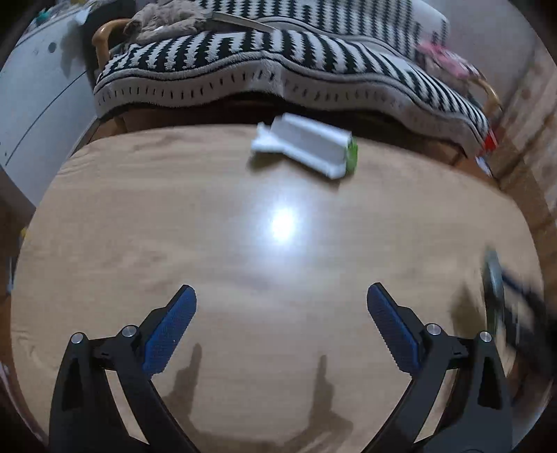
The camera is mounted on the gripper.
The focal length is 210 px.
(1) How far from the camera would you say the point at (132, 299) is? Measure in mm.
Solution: 151 millimeters.
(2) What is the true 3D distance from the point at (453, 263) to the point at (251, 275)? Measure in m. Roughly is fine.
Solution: 0.25 meters.
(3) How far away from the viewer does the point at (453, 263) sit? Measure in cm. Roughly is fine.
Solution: 21 centimeters.
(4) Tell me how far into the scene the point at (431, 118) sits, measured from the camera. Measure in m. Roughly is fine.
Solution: 0.56 meters.
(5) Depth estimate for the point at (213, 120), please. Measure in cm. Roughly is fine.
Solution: 60 centimeters.
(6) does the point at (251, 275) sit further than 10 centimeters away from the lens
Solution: Yep.
